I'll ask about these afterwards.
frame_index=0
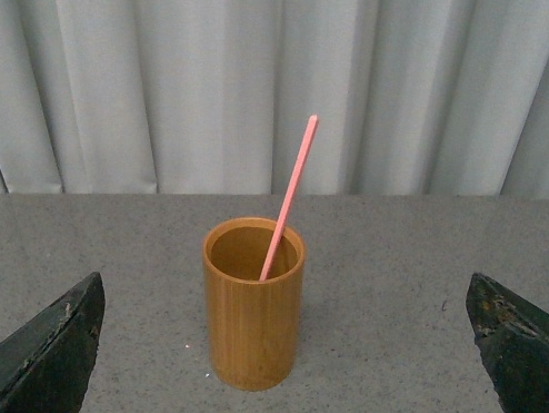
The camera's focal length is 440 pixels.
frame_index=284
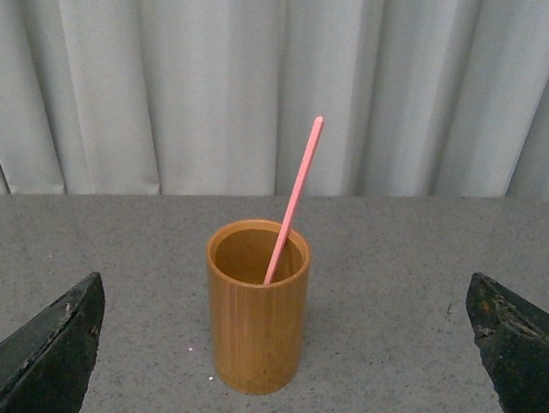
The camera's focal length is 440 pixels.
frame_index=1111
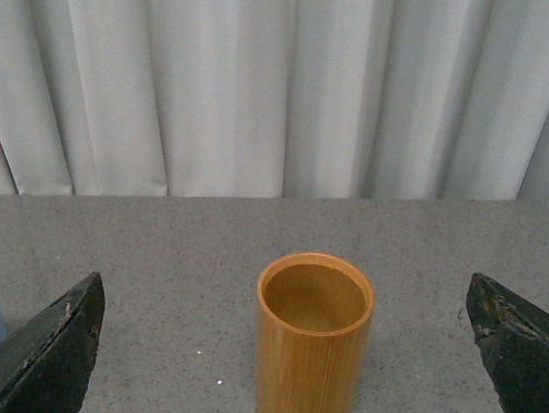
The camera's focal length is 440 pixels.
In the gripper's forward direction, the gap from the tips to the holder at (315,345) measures 123 mm.
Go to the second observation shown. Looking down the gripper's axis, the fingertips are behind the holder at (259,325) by 162 mm.
